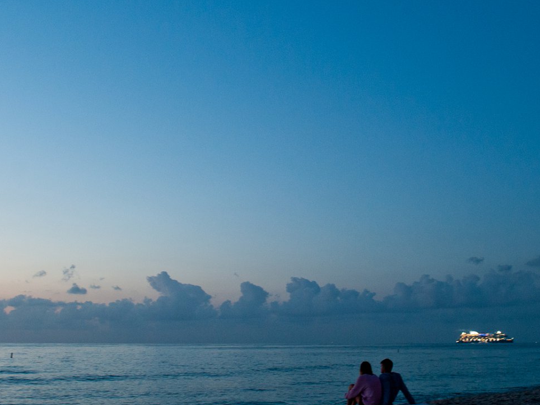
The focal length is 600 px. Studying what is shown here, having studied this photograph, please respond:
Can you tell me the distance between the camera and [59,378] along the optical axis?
37192 millimetres

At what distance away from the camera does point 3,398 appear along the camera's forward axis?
85.5ft

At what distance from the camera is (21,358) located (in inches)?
2900

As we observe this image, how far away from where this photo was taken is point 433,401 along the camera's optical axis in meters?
20.0

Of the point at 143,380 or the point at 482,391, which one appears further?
the point at 143,380

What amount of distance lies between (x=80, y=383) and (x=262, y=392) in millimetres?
12012

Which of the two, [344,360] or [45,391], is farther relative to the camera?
[344,360]

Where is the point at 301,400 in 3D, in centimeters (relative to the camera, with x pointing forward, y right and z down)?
(2404, 127, 784)

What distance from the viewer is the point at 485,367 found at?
1811 inches

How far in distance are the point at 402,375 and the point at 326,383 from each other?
8381mm

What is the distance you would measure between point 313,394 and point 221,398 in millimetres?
4092

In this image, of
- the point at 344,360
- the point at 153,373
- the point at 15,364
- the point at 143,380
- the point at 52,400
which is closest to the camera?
the point at 52,400

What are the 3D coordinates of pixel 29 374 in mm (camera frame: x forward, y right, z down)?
(42514, -16767, 11996)

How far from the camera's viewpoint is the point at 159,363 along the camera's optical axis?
5942 cm

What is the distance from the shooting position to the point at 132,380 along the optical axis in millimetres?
36368

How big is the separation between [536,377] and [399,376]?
2422cm

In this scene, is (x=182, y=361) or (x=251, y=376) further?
(x=182, y=361)

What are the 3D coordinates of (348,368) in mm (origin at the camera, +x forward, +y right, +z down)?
(48323, 6332, 13257)

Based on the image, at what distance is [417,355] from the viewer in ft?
256

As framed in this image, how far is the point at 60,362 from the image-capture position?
62.3 meters

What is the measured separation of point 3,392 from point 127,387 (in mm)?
5826

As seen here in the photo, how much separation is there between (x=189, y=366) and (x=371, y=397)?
3992cm

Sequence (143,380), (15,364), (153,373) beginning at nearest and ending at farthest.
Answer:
(143,380) → (153,373) → (15,364)
